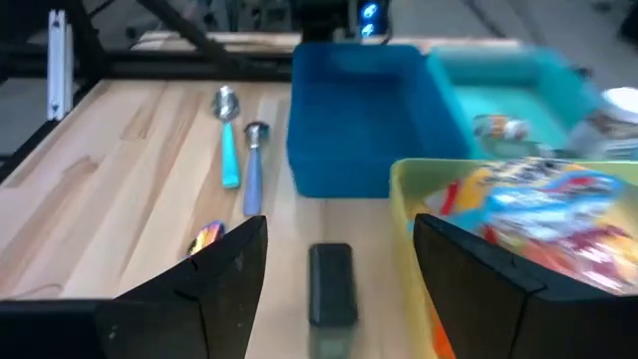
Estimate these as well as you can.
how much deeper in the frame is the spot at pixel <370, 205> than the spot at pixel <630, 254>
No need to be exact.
Around 17 cm
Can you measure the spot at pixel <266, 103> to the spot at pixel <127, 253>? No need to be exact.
Around 28 cm
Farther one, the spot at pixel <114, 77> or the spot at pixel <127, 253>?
The spot at pixel <114, 77>
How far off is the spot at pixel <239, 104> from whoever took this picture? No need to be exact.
Around 49 cm
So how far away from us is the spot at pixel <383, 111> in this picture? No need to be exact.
Around 49 cm
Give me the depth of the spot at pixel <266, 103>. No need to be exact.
Around 49 cm
